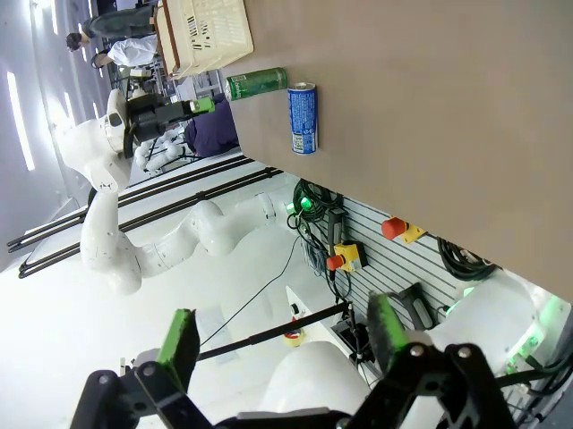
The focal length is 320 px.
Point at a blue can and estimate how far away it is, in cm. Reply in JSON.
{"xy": [303, 119], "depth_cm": 58.0}
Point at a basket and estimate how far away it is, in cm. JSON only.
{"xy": [206, 32], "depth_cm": 68.8}
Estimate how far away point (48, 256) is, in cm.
148.3
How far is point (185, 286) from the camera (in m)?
1.73
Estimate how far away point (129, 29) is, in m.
2.40
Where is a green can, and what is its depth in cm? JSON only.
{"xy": [258, 84], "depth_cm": 63.5}
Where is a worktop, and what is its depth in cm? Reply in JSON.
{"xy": [448, 108], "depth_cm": 32.2}
